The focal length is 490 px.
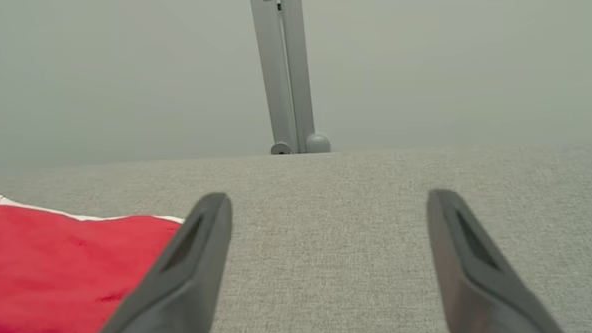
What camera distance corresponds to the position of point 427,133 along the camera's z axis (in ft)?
2.582

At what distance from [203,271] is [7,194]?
0.479 metres

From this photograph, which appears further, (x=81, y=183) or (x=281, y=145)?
(x=281, y=145)

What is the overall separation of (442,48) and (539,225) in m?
0.429

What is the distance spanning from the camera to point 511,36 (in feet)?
2.285

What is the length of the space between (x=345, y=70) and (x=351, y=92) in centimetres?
3.7

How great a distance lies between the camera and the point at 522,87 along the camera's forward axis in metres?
0.730

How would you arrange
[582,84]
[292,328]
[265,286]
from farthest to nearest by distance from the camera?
[582,84] → [265,286] → [292,328]

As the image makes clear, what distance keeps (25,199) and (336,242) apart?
12.19 inches

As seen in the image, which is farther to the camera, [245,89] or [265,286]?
[245,89]

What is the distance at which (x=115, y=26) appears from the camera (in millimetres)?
758

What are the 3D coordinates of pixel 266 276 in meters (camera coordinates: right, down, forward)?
(-0.019, 0.074, 0.330)

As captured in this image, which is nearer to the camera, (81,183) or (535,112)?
(81,183)

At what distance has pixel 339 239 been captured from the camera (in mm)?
358

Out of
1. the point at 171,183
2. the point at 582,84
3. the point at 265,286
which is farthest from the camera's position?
the point at 582,84

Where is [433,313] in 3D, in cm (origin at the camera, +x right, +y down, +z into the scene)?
(8.2, 8.7, 28.8)

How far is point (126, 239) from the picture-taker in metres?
0.315

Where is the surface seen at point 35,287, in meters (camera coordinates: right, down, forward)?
(-0.147, 0.069, 0.283)

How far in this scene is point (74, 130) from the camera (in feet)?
2.812

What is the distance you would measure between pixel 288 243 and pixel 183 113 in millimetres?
509

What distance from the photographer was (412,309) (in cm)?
29.3

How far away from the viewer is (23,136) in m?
0.877

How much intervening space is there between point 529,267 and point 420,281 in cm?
7.2
